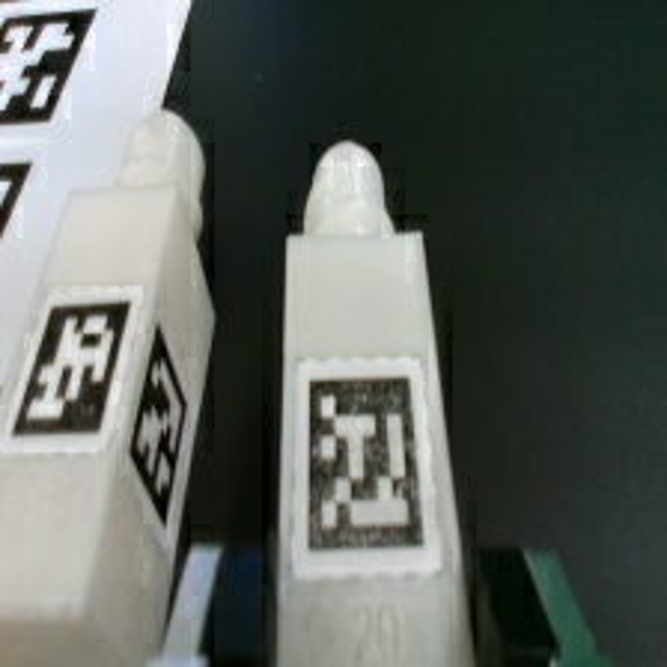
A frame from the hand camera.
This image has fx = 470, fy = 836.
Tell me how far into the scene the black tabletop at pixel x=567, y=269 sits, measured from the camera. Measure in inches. About 5.4 inches from the camera.
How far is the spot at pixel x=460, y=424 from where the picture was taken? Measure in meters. Roughly 0.121 meters from the viewpoint.
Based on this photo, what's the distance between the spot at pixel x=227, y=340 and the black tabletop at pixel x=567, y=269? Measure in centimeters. Straight line: 10.0 centimeters.
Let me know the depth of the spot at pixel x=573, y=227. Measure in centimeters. 14.3 centimeters or so.
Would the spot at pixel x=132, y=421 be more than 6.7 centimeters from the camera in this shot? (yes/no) yes
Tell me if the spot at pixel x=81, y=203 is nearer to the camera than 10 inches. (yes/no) yes
